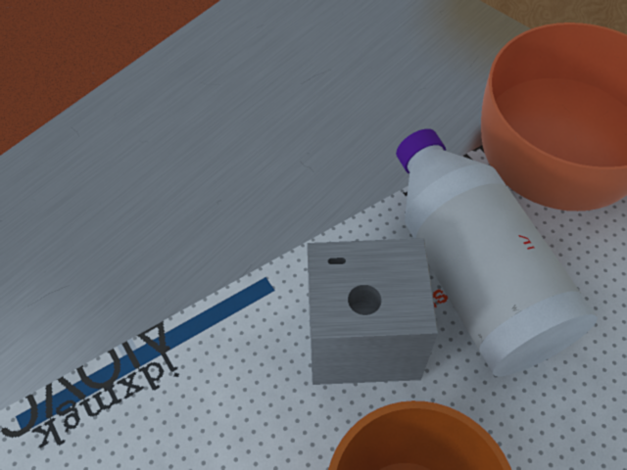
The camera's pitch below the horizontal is 59°.
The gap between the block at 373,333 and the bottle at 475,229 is 1 cm.
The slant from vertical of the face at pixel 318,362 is 0°.
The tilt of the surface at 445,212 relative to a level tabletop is 38°.
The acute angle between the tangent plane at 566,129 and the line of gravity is 90°.
